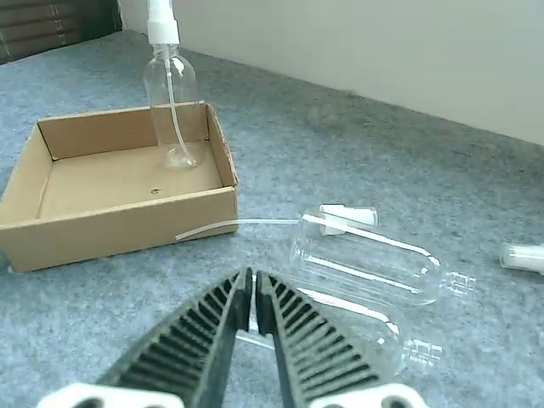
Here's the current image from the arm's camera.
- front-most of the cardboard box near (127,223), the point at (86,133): The cardboard box near (127,223)
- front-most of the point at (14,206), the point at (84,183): The point at (14,206)
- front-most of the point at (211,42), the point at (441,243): The point at (441,243)
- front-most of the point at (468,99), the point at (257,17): The point at (468,99)
